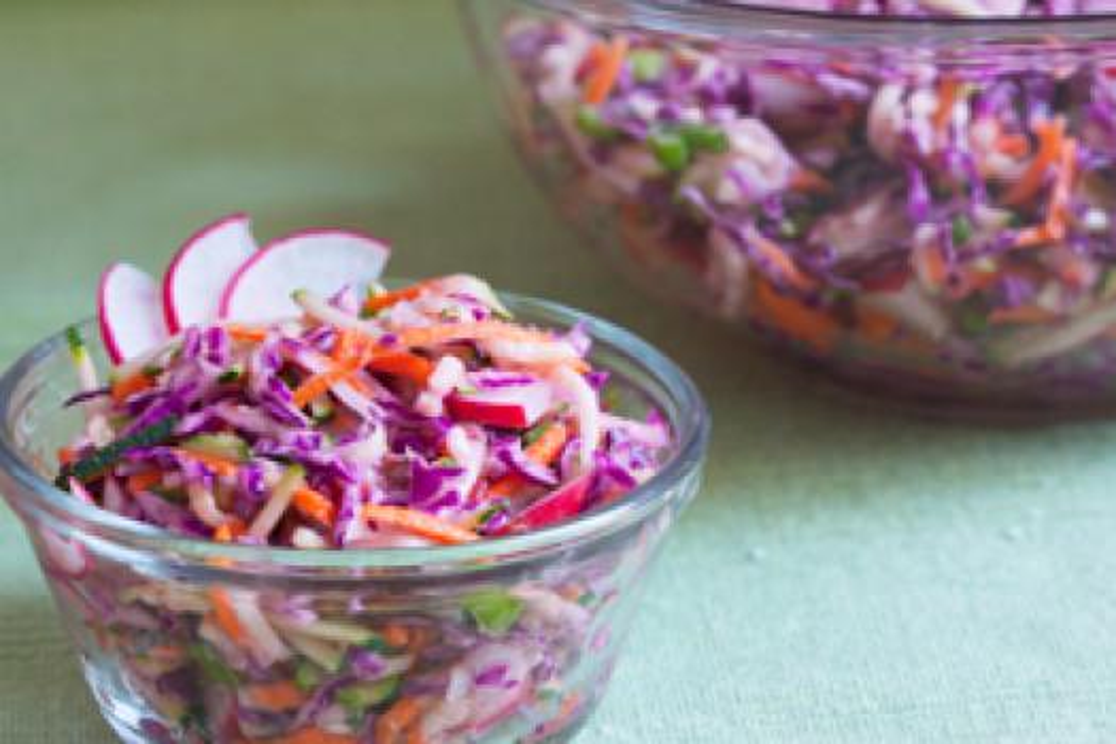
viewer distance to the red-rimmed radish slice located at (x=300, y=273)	0.39 m
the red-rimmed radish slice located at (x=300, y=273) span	0.03 m
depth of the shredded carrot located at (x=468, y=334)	0.32 m
